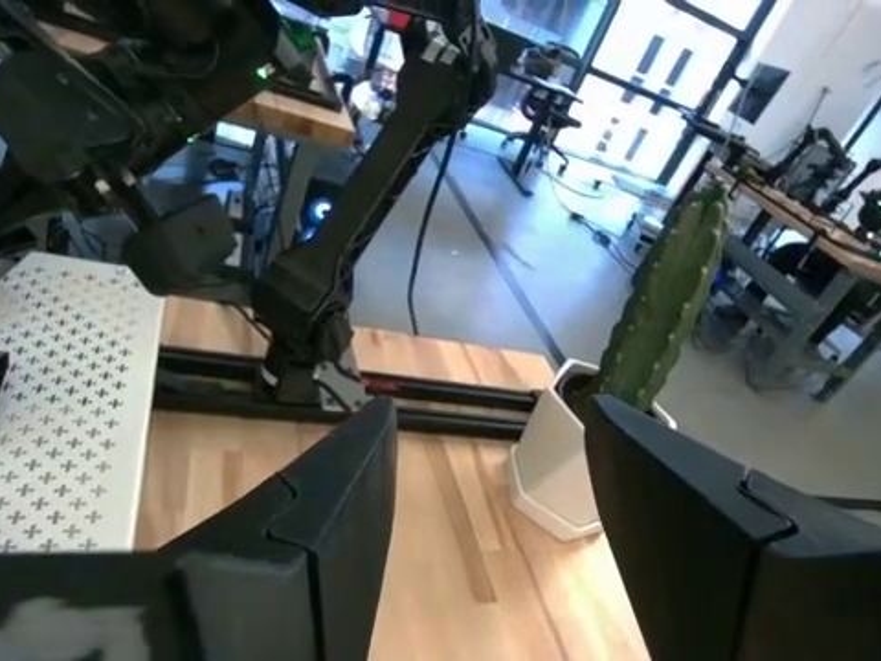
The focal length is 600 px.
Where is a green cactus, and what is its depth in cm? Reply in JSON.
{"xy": [678, 268], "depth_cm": 51.3}
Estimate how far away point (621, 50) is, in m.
4.689
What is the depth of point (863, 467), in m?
2.970
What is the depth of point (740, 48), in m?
4.535
